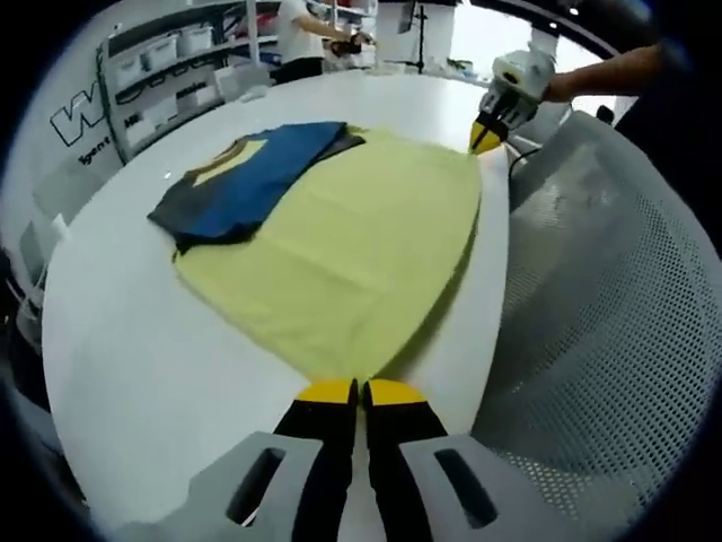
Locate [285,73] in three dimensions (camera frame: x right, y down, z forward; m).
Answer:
(-0.537, -1.327, 1.149)

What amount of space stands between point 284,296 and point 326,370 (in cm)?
6.4

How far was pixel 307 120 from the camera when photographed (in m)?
0.440

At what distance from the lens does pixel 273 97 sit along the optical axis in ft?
2.332

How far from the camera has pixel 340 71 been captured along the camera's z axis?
138.9 centimetres

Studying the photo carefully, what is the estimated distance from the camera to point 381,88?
73.5cm

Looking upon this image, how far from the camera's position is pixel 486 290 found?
0.569 feet

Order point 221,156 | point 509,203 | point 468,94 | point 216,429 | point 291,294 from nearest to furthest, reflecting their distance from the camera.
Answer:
1. point 216,429
2. point 291,294
3. point 509,203
4. point 221,156
5. point 468,94

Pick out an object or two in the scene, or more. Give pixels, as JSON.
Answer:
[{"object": "white table", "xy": [135, 373]}]

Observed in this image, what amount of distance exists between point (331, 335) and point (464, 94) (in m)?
1.190

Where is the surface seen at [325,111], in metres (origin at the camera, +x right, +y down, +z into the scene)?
(-0.097, -0.387, 0.486)

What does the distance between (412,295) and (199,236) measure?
209 millimetres

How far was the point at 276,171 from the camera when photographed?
0.276 metres

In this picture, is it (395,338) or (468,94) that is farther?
(468,94)

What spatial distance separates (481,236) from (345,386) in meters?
0.185

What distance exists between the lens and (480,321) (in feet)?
0.517

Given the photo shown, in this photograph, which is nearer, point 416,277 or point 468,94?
point 416,277

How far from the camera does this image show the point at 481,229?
8.51 inches
